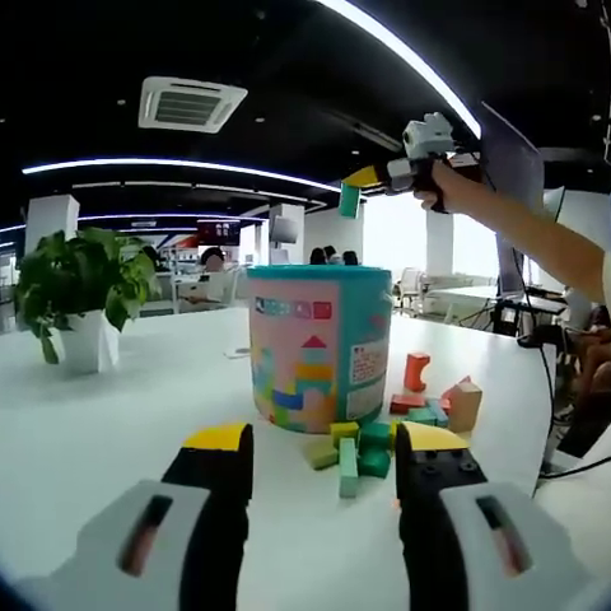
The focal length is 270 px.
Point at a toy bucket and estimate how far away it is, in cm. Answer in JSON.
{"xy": [318, 317], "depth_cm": 28.4}
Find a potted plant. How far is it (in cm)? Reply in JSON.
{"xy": [87, 283], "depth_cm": 33.7}
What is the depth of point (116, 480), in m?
0.174
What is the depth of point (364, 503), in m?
0.196
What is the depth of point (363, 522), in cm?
17.2
